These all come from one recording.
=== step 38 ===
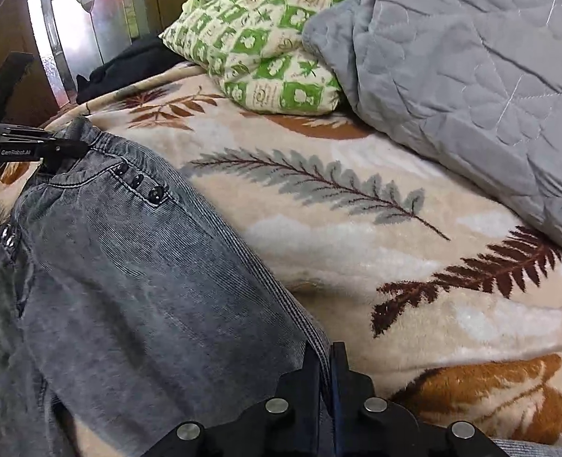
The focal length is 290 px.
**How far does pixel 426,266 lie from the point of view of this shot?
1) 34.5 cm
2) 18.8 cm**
2)

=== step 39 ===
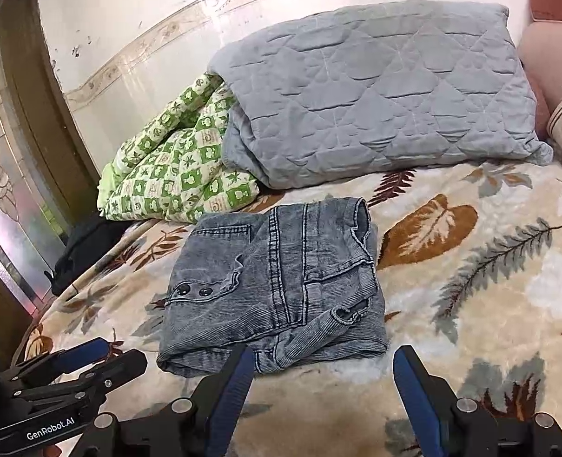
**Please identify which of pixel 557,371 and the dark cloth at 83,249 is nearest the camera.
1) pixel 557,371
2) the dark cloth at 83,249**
1)

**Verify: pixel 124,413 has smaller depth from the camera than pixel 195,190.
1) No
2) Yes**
2)

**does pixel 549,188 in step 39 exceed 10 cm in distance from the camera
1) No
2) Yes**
2)

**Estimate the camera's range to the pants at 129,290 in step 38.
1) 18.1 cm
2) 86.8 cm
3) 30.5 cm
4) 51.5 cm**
1)

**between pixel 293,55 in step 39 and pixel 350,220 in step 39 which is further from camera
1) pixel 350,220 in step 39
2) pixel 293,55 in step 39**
2)

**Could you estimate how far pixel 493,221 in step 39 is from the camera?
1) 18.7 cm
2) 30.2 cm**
2)

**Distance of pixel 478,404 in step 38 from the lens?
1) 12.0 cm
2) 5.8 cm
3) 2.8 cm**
1)

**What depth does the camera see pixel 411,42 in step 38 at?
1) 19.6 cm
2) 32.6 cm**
1)

